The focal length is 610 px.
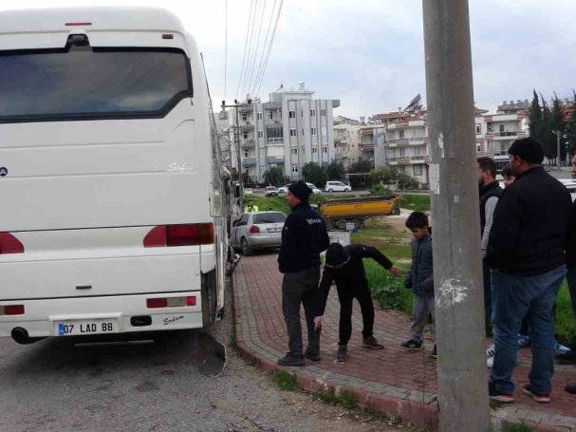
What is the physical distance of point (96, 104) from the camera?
595 cm

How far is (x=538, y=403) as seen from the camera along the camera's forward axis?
4606 mm

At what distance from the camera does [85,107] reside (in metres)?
5.92

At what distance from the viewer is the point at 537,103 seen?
72.6 meters

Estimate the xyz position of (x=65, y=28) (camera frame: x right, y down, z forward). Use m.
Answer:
(-2.20, -1.85, 5.90)

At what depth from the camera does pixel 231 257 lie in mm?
14789

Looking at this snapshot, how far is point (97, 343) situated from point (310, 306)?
2436 mm

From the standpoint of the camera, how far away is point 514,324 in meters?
4.61

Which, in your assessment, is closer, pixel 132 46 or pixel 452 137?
pixel 452 137

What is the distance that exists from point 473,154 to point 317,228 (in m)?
2.24

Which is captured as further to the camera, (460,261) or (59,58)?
(59,58)

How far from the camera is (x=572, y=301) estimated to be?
4712 mm

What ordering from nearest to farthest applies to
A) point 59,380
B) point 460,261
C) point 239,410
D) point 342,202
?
point 460,261, point 239,410, point 59,380, point 342,202

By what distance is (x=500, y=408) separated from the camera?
4.51 m

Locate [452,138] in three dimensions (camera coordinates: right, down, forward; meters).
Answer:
(1.11, -0.53, 4.19)

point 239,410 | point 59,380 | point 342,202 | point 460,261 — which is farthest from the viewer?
point 342,202

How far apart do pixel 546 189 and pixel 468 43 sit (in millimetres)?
1205

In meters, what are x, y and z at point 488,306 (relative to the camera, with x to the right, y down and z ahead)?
(2.06, 0.93, 6.41)

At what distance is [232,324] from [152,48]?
4366mm

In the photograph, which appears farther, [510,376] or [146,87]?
[146,87]

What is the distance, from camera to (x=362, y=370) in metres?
5.81

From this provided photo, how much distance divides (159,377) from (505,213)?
3.94 metres

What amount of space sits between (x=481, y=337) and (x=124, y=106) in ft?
12.9
